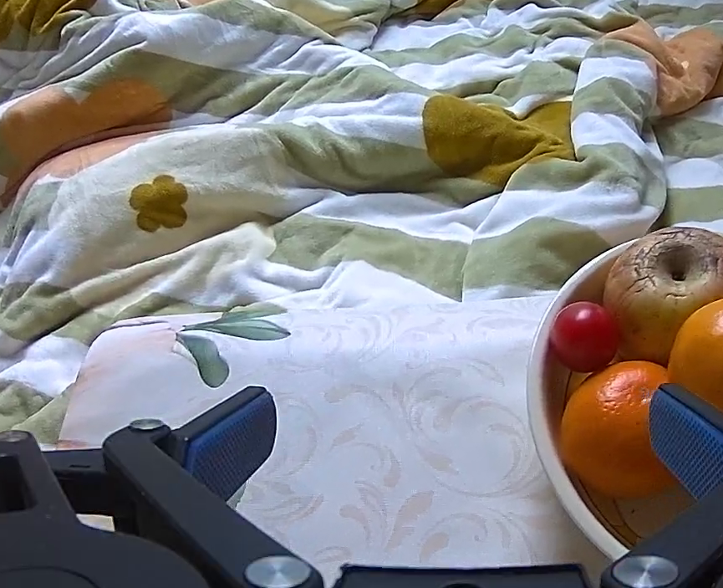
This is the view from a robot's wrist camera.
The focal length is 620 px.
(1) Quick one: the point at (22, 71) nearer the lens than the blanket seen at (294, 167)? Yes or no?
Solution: No
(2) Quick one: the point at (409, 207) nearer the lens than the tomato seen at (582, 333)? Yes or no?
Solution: No
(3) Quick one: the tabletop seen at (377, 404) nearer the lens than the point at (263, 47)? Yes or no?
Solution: Yes
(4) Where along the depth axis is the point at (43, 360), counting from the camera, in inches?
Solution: 22.4
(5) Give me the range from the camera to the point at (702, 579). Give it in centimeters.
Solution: 5.8
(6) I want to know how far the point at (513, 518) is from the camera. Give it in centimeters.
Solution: 24.7
